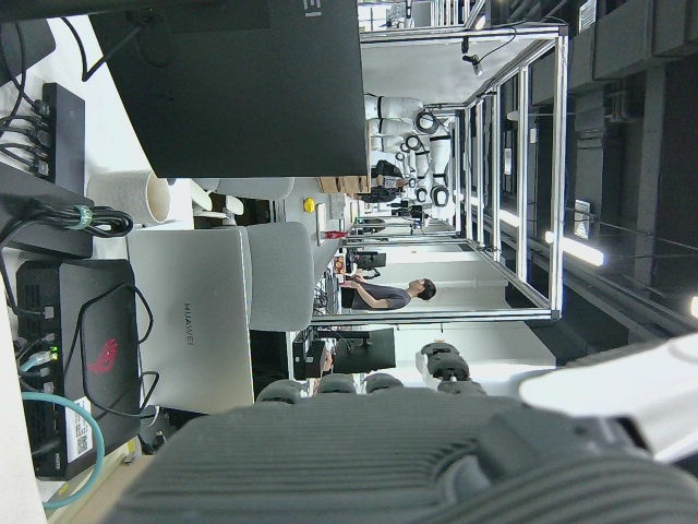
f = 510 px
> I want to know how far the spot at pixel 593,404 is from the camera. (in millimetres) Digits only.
185
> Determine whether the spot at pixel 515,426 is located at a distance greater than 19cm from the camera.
No
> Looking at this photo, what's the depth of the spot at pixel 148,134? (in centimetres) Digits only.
70.9
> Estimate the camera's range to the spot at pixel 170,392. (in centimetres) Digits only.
85.8
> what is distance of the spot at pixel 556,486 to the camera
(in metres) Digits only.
0.064
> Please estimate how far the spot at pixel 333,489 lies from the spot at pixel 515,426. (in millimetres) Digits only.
31
